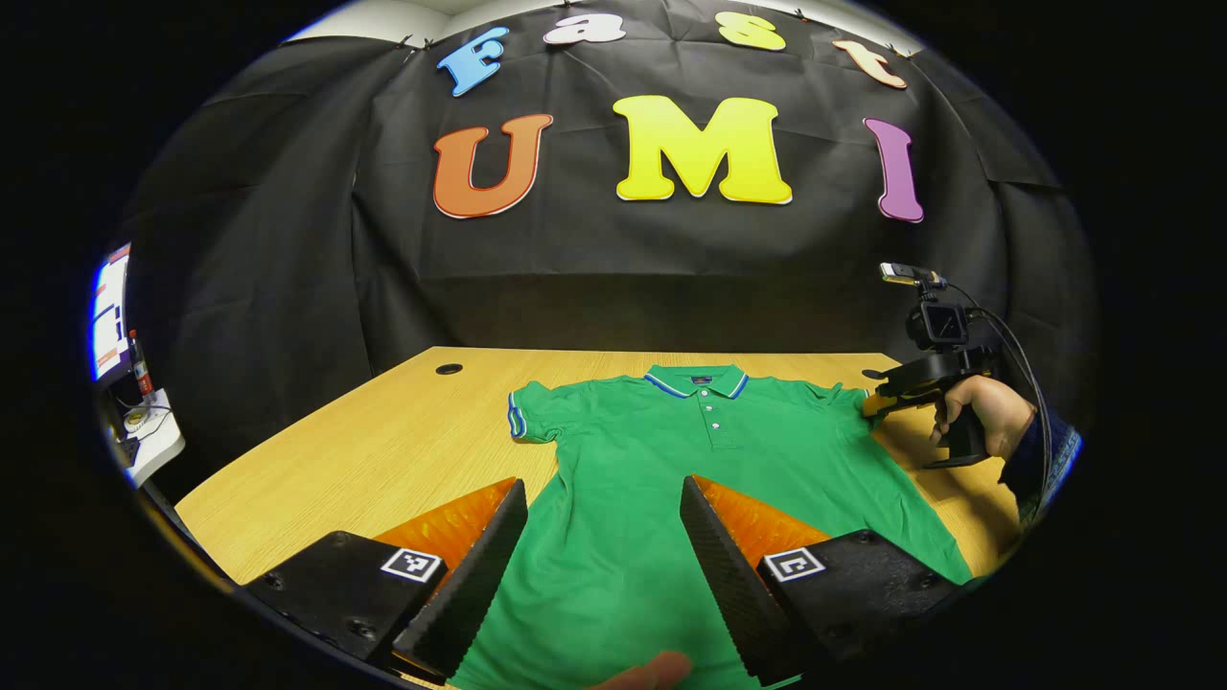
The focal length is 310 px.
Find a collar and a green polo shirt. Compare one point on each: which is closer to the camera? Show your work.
Collar: at (671, 379), depth ≈ 42.3 cm
Green polo shirt: at (726, 418), depth ≈ 32.7 cm
Compare the depths: 32.7 < 42.3
Answer: green polo shirt
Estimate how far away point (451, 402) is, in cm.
37.2
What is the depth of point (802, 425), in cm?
29.1
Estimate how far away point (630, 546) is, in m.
0.175
